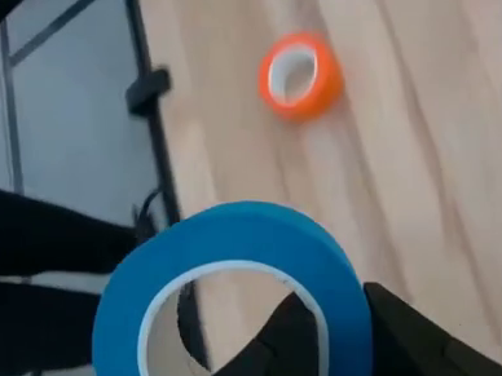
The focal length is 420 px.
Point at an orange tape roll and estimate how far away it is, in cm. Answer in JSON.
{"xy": [300, 58], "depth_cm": 31.6}
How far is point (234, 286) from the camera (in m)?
0.359
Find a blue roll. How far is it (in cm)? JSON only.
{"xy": [258, 235], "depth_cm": 8.9}
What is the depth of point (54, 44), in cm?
199.4
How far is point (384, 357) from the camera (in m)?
0.080
